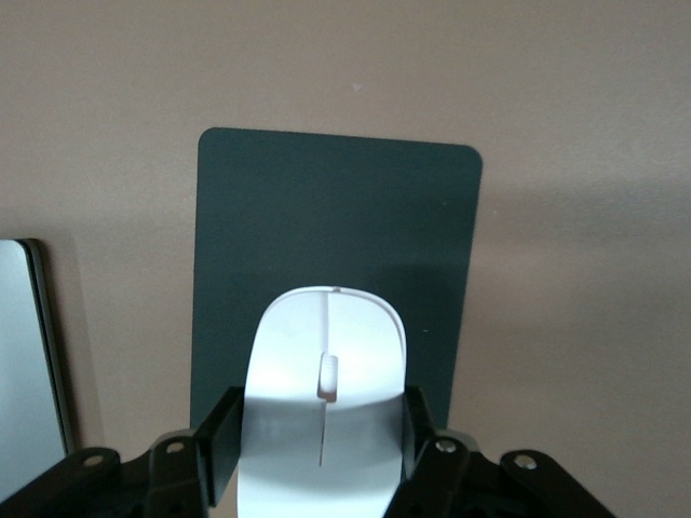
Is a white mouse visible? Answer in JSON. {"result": true}
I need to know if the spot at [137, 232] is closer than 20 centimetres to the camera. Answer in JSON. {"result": false}
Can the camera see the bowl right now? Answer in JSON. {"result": false}
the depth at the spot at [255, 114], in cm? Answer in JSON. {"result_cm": 23.8}
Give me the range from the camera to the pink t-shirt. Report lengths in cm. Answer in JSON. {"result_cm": null}
